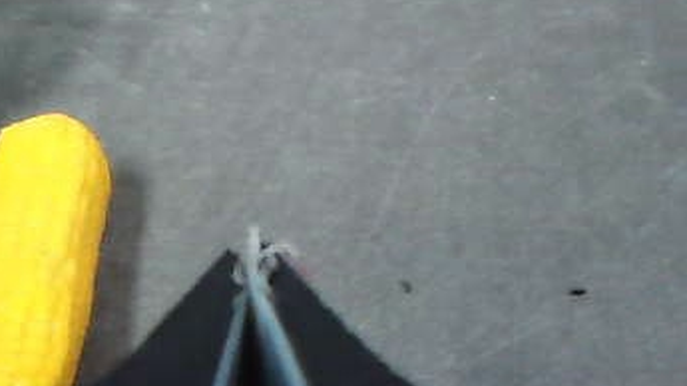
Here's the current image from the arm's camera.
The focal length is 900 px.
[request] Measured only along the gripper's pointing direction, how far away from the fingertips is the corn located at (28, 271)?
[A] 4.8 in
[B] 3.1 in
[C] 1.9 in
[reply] [A] 4.8 in
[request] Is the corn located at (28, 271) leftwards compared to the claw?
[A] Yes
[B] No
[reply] [A] Yes
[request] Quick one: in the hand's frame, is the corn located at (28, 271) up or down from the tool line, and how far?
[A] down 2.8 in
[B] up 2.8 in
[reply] [A] down 2.8 in
